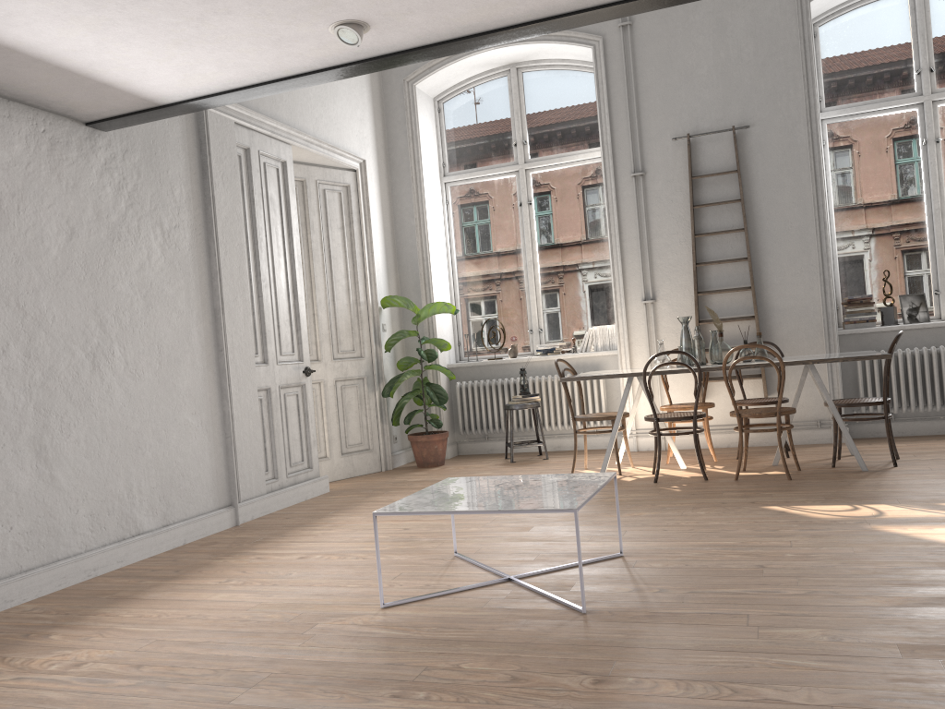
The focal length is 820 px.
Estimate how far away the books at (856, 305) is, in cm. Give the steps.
Opposite edges: (843, 305), (874, 304)
Physical size ≈ 27.3 cm
Size in pixels = √((874 - 843)² + (305 - 304)²) = 31 px
Distance = focal length × physical size / size in pixels = 820 × 27.3 / 31 = 722.1 cm
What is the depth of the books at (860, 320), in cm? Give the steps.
Opposite edges: (843, 321), (876, 319)
Physical size ≈ 28.9 cm
Size in pixels = √((876 - 843)² + (321 - 319)²) = 33 px
Distance = focal length × physical size / size in pixels = 820 × 28.9 / 33 = 718.1 cm
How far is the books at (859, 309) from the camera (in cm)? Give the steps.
Opposite edges: (843, 308), (875, 308)
Physical size ≈ 27.5 cm
Size in pixels = 875 - 843 = 32 px
Distance = focal length × physical size / size in pixels = 820 × 27.5 / 32 = 704.7 cm
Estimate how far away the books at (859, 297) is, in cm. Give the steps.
Opposite edges: (846, 297), (873, 297)
Physical size ≈ 24.0 cm
Size in pixels = 873 - 846 = 27 px
Distance = focal length × physical size / size in pixels = 820 × 24.0 / 27 = 728.9 cm
